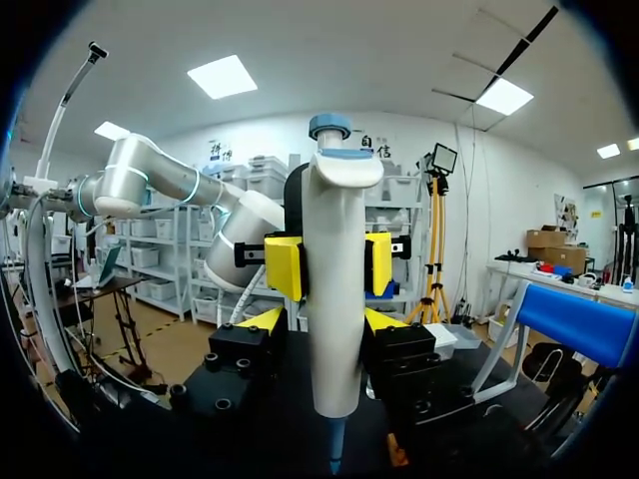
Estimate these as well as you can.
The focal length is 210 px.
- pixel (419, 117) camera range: 88.1 in
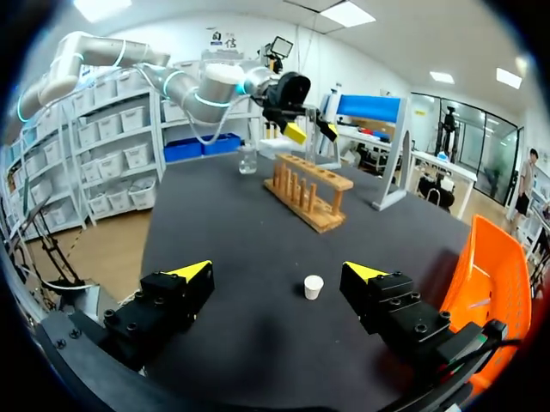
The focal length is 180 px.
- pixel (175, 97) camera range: 16.2 in
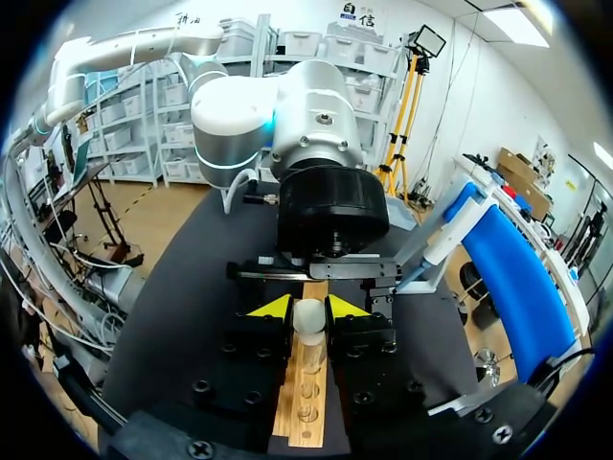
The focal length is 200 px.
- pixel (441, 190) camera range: 94.6 in
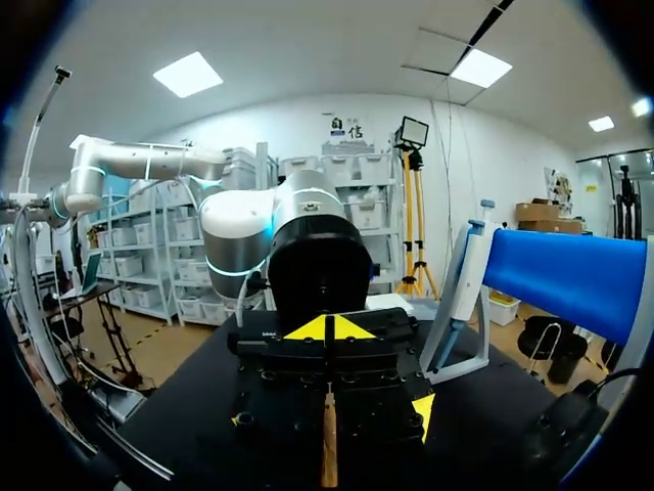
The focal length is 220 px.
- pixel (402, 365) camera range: 4.9 in
